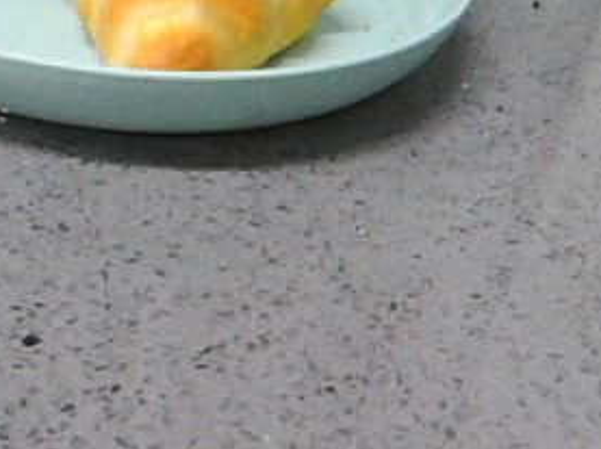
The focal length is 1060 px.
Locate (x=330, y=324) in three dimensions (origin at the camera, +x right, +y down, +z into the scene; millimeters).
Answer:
(6, 20, 216)

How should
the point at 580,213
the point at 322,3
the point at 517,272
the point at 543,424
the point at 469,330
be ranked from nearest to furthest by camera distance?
the point at 543,424
the point at 469,330
the point at 517,272
the point at 580,213
the point at 322,3

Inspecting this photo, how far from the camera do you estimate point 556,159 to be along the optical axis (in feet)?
0.950

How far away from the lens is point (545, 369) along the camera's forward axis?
215mm

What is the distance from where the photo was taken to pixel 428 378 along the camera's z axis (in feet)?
0.678

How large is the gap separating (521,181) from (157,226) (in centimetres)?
9.9

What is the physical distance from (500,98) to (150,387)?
16.5 cm

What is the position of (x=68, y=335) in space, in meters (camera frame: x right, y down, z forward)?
(-0.044, 0.021, 0.200)

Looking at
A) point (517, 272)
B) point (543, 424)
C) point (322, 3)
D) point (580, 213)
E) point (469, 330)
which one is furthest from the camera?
point (322, 3)

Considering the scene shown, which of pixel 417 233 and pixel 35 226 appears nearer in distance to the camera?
pixel 35 226

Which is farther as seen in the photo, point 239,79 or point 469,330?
point 239,79

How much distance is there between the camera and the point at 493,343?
0.219 metres

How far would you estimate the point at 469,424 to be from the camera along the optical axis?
198 millimetres

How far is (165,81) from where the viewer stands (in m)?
0.237

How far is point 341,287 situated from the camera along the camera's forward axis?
0.745ft

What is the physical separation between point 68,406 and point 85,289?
0.112 feet

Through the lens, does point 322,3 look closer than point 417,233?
No

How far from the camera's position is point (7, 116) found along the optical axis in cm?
26.5

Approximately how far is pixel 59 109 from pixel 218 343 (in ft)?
0.251

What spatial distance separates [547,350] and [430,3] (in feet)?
0.490

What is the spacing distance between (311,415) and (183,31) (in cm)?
10.9

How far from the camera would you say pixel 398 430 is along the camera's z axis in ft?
0.634

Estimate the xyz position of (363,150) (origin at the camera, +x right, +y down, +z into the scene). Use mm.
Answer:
(16, -19, 278)
